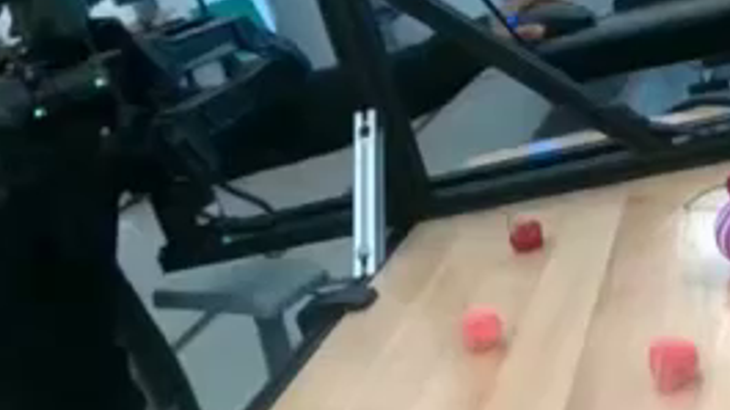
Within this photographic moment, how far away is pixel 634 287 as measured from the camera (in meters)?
0.54

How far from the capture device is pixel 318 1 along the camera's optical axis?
2.555ft

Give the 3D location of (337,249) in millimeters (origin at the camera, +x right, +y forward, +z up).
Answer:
(-23, 844, -43)

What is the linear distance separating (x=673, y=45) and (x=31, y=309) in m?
0.68

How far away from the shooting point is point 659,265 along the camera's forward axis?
56.0cm

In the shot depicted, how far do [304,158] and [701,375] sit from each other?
556 mm

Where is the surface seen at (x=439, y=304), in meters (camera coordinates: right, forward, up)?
(0.054, 0.627, -0.070)

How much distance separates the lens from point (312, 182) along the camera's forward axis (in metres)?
0.95

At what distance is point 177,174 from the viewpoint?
2.973ft

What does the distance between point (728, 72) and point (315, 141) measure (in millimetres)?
443

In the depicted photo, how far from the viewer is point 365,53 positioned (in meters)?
0.78

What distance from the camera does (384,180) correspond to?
801 millimetres

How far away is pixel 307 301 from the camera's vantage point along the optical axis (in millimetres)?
699

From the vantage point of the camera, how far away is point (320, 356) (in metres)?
0.61

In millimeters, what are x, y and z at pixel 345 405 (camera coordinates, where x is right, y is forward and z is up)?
(-10, 526, -119)
